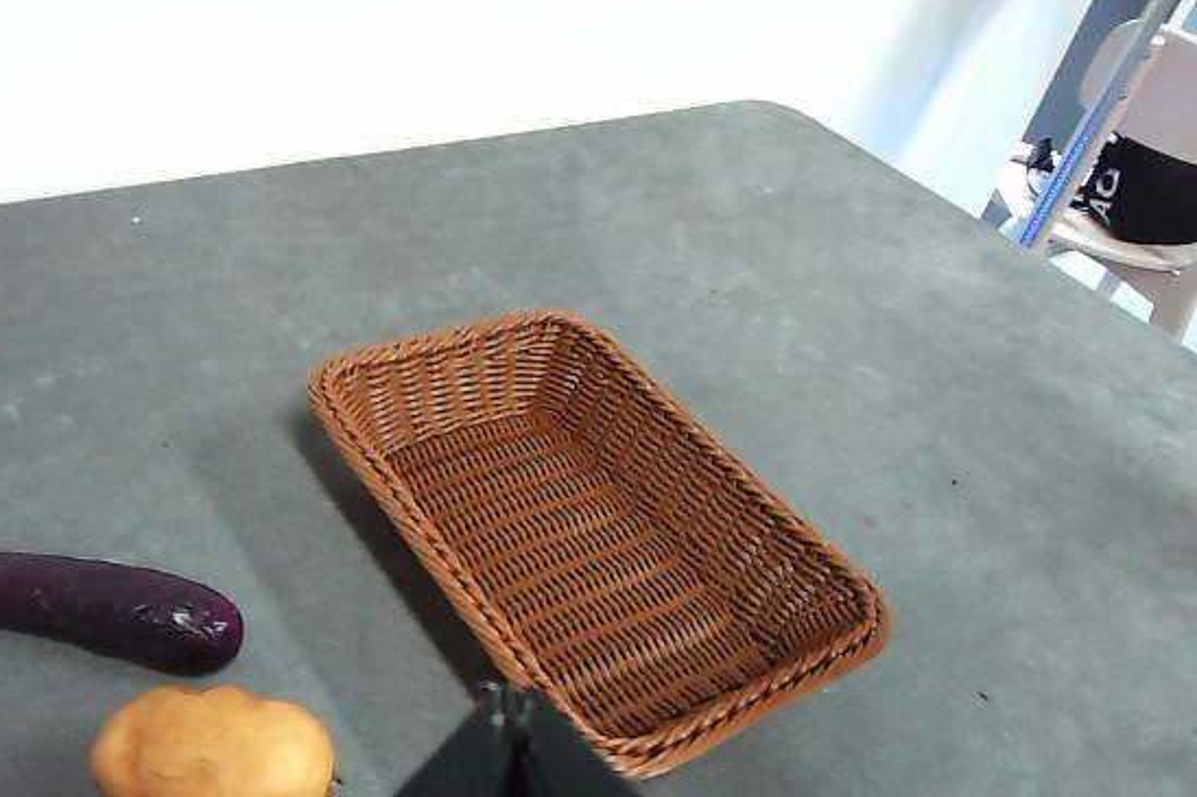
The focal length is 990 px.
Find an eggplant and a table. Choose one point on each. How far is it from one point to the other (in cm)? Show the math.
Eggplant: at (70, 605), depth ≈ 44.8 cm
Table: at (62, 343), depth ≈ 62.9 cm
Offset across the image ≈ 17.3 cm
Depth offset = 62.9 - 44.8 = 18.1 cm
Distance = √(offset across the image² + depth offset²) = √(17.3² + 18.1²) = 25.0 cm
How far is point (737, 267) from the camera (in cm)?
86.2
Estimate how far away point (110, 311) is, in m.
0.662
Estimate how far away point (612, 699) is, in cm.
49.4
